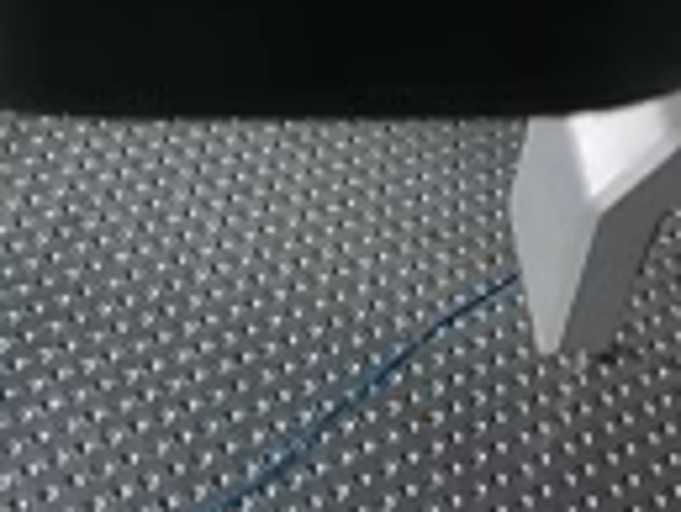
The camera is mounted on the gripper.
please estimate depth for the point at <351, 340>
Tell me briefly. 772 mm from the camera.
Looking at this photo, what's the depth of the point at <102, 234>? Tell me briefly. Looks like 789 mm.
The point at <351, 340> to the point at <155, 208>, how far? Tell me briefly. Roughly 126 mm in a straight line.
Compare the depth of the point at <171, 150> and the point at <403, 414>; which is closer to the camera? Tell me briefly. Closer: the point at <403, 414>
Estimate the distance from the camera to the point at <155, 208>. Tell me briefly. Close to 816 mm.
